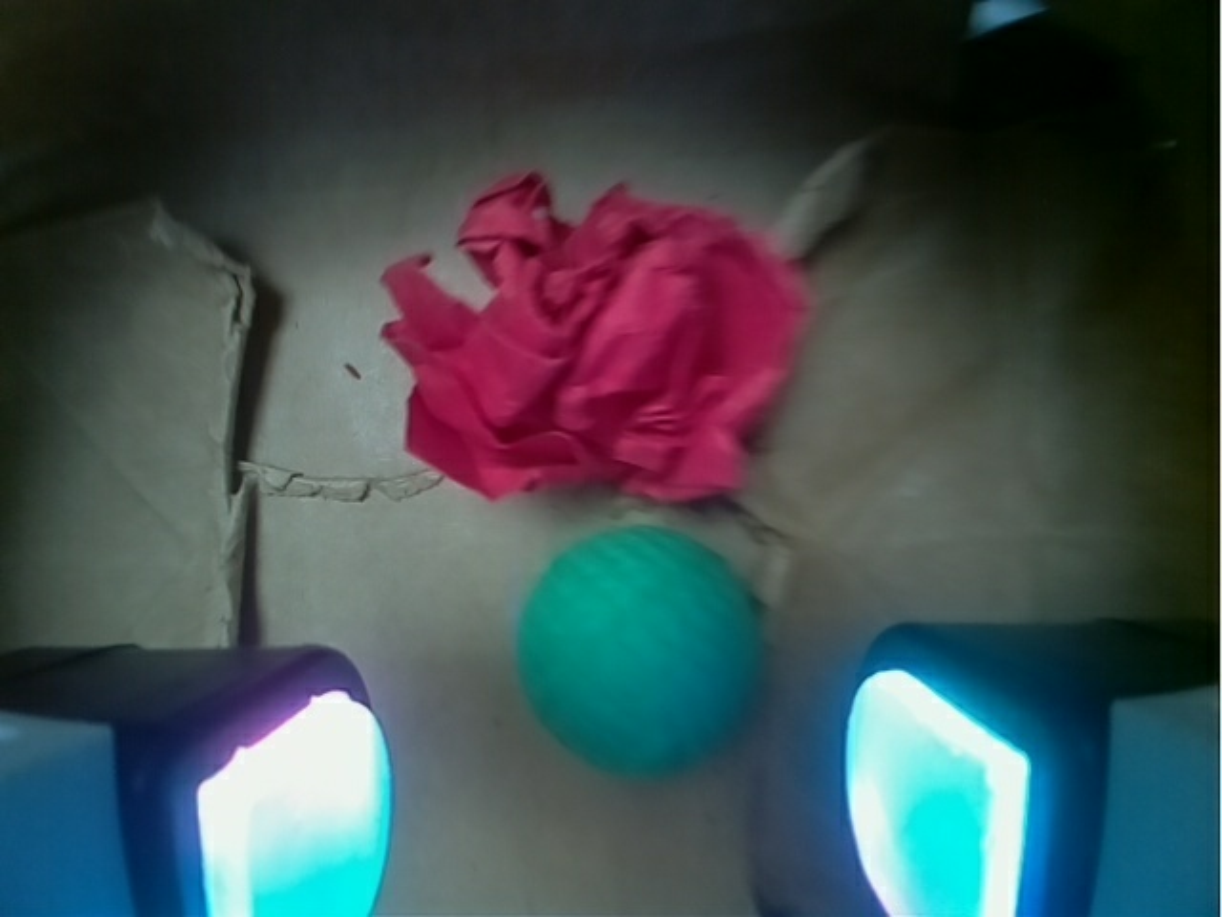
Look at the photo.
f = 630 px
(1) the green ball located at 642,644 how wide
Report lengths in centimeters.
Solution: Just about 3.6 cm.
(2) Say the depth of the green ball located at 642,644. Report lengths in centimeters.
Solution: Roughly 8.7 cm from the viewpoint.
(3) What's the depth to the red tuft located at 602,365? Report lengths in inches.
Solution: The camera is 3.3 in from the red tuft located at 602,365.
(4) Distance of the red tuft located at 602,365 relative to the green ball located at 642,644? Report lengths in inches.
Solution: Looks like 1.5 in.
